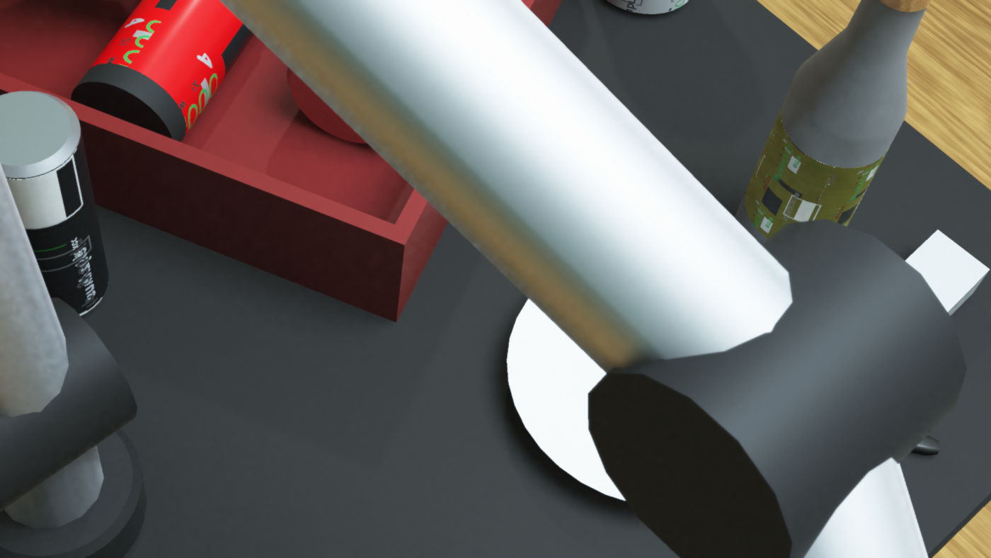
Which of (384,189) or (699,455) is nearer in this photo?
(699,455)

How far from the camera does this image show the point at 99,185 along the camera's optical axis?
31.57 inches

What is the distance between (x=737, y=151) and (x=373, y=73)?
1.989ft

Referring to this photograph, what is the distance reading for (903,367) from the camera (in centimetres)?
34.2

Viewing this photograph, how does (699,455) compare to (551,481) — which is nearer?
(699,455)

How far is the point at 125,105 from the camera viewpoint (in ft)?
2.605

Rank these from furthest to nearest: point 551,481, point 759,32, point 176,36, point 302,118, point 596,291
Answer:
point 759,32 > point 302,118 > point 176,36 > point 551,481 > point 596,291

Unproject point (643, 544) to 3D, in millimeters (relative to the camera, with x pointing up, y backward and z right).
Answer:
(-136, -742, 76)

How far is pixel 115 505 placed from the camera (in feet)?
2.243

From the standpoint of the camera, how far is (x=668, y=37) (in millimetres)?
945

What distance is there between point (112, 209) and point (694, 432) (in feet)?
1.829

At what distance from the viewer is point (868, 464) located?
33.9 centimetres

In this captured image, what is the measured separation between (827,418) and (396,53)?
0.128 m

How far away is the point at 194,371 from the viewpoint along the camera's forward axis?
2.519 ft

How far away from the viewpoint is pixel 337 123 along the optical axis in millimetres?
848

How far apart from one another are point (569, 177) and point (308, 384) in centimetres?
46.9

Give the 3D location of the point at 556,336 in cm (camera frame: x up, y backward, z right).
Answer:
(-3.2, -79.4, 3.4)
